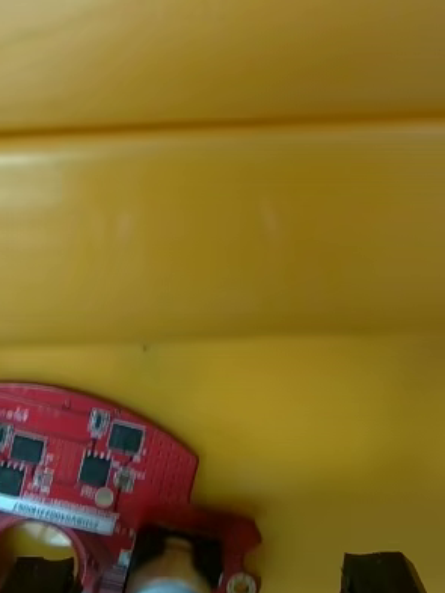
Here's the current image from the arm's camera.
Depth of the surface at <211, 340> from the viewer?
A) 0.111m B) 0.063m C) 0.195m
A) 0.111m
Can you tell how far the round red circuit board at <52, 477> is from the camera?
A) 0.116m B) 0.241m
A) 0.116m
What is the depth value of the surface at <231, 263>?
A) 0.209m B) 0.409m C) 0.799m D) 0.107m
D) 0.107m
Report the depth value at the surface at <115, 71>.
A) 0.044m B) 0.098m C) 0.066m
B) 0.098m
